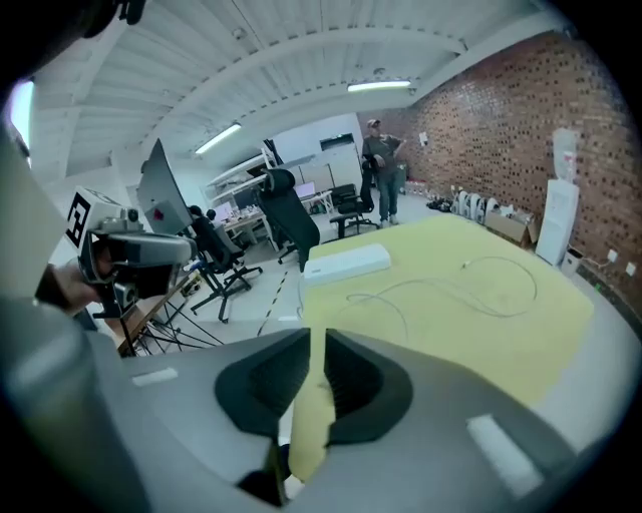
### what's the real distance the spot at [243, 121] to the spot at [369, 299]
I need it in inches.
165.9 in

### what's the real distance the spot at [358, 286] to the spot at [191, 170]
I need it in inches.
185.2 in

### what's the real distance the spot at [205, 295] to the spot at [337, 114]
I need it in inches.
184.7 in

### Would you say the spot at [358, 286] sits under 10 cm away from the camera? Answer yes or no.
No

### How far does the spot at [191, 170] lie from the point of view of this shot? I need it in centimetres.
284.1 cm

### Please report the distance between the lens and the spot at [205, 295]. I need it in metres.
1.990 m

